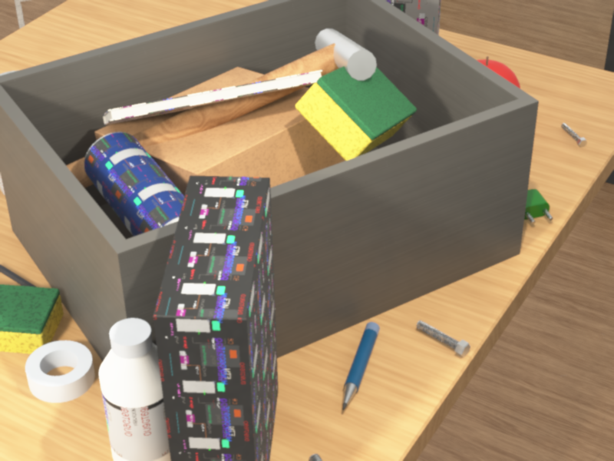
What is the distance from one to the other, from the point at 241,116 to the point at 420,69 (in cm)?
19.4

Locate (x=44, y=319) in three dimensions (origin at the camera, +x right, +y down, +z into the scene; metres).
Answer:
(-0.227, 0.077, 1.002)

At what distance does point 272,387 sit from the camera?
910 millimetres

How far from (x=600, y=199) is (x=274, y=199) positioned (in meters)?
1.784

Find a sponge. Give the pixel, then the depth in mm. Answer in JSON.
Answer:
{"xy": [354, 111], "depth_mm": 974}

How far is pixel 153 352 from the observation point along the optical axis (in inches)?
33.70

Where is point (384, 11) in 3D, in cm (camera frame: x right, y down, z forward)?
(7.8, -21.8, 115.8)

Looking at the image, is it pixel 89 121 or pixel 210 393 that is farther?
pixel 89 121

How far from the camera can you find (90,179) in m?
1.001

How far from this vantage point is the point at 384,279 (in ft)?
3.365

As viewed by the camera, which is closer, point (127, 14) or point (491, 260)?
point (491, 260)

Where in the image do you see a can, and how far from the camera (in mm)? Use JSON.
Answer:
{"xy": [133, 183], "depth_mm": 954}

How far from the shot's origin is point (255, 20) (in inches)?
45.90

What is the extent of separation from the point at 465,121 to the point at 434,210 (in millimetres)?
83

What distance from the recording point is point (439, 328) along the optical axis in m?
1.032

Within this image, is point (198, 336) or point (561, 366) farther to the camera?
point (561, 366)

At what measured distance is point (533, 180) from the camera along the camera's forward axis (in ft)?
3.983

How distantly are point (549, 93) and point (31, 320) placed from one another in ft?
2.206

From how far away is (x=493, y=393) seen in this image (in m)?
2.086
